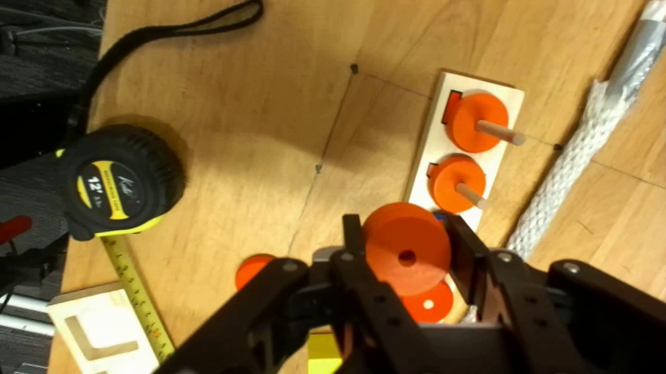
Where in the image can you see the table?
(250, 130)

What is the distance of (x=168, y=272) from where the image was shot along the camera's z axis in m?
0.27

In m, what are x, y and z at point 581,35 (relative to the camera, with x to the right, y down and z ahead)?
(0.156, -0.098, 0.242)

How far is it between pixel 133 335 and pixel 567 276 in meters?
0.29

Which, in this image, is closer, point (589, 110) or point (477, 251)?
point (477, 251)

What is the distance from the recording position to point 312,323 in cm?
12.0

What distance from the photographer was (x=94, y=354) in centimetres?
28.3

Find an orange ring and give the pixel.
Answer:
(427, 251)

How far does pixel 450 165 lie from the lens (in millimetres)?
240

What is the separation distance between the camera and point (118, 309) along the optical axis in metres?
0.27

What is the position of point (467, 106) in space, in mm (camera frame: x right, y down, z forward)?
(79, -50, 229)

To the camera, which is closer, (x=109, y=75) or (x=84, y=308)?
(x=109, y=75)

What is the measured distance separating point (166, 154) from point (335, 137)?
103mm

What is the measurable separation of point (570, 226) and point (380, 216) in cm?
20.6

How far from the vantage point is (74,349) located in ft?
0.90

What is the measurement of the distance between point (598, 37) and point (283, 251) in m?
0.25

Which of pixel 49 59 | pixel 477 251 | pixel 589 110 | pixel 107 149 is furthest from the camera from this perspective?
pixel 49 59

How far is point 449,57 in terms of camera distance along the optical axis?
239 mm

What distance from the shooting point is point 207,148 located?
0.24 m
